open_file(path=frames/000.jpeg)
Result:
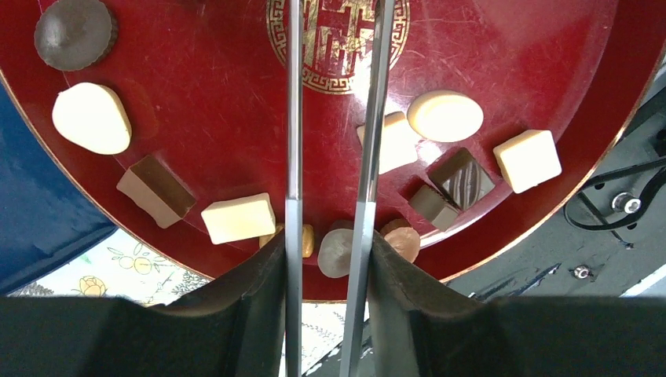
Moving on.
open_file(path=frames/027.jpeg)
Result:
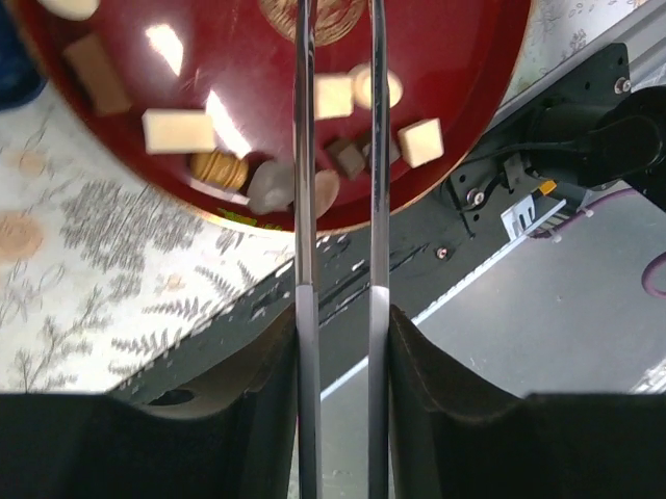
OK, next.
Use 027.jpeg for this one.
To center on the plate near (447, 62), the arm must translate right.
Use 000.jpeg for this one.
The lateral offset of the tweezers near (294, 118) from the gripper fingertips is 12 millimetres to the left.
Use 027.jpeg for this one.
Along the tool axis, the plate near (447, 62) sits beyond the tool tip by 225 millimetres.
